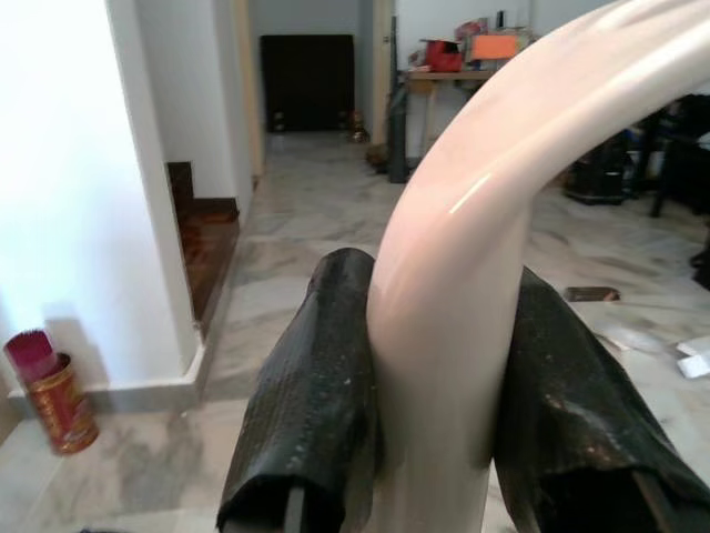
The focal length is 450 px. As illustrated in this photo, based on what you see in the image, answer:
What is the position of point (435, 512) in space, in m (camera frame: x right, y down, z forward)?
(0.014, 0.044, 0.077)

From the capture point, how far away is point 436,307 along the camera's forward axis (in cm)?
5.7

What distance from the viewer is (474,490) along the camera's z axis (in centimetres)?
7.7

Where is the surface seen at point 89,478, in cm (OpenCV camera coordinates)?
(-58.8, 47.3, 97.4)

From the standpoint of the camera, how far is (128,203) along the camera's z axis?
939mm

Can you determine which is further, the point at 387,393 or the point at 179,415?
the point at 179,415

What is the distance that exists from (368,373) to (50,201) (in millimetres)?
1078

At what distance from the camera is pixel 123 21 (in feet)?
2.811

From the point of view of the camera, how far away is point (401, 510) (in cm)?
7.8

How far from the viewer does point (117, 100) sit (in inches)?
34.22

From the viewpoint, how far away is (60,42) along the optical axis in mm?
828

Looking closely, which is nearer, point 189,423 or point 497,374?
point 497,374

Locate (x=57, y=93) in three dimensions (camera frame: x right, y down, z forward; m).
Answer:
(-0.579, -0.326, 0.854)

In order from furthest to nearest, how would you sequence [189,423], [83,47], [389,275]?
[189,423] > [83,47] > [389,275]

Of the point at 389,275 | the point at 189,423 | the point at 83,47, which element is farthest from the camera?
the point at 189,423

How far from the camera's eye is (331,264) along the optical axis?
0.267 ft

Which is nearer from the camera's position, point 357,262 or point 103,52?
point 357,262

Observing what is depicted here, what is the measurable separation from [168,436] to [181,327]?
10.42 inches

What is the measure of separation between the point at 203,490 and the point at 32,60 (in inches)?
36.20

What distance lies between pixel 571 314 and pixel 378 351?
32 millimetres

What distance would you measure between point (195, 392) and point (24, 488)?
0.382m

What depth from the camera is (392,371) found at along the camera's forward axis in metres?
0.063

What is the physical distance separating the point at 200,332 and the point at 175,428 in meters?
0.256
